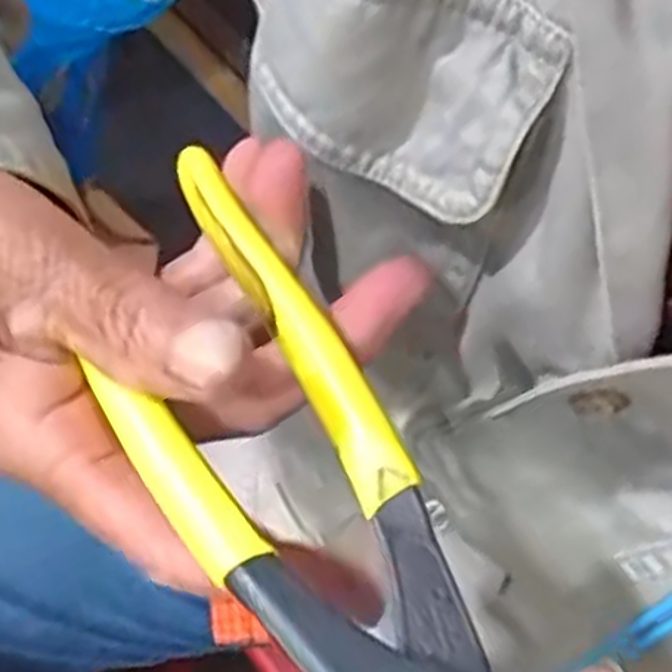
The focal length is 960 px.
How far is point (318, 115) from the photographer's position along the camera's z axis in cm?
22.6

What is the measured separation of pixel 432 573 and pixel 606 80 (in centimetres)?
9.4

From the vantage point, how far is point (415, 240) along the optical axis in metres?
0.255

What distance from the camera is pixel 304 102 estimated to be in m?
0.227

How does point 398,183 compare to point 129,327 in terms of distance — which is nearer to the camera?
point 129,327

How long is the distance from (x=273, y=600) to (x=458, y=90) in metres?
0.116

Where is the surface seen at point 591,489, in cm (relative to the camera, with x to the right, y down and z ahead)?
(6.7, 4.1, 26.3)

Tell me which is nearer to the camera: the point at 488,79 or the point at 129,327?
the point at 129,327

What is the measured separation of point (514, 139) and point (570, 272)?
0.030m

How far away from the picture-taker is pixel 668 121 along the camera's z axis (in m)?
0.175

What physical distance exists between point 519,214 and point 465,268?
29 mm

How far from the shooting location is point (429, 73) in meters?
0.218

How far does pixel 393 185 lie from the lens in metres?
0.232

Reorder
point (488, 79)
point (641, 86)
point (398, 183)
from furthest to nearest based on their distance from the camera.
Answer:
point (398, 183) → point (488, 79) → point (641, 86)

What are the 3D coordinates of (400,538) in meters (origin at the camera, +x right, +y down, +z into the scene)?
(0.012, 0.039, 0.185)

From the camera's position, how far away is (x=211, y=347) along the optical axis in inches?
6.98

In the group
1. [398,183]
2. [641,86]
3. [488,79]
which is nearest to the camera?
[641,86]

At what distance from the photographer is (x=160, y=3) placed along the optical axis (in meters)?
0.489

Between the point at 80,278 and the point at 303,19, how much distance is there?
0.077 metres

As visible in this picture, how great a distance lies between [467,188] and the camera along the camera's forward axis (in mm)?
218

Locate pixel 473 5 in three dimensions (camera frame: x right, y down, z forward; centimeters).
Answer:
(2.8, -7.0, 20.8)

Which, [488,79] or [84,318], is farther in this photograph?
[488,79]

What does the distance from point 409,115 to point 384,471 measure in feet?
0.280
